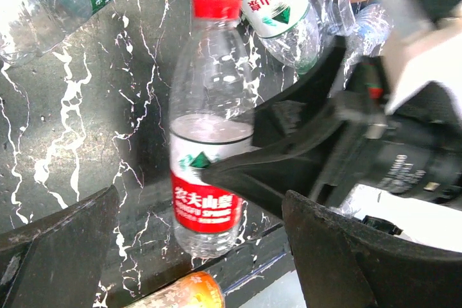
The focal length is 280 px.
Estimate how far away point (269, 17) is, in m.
0.28
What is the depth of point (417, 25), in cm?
12.9
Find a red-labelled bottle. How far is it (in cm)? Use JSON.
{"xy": [212, 105], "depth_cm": 19.4}
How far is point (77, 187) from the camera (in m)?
0.25
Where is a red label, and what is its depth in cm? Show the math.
Position in the image: (206, 205)
Opposite edges: (173, 198), (238, 221)
Size in pixels = √((238 − 173)² + (221 − 198)²) = 69 px
True size ≈ 6.0 cm
Depth = focal length × true size / size in pixels = 280 × 6.0 / 69 = 24.3 cm
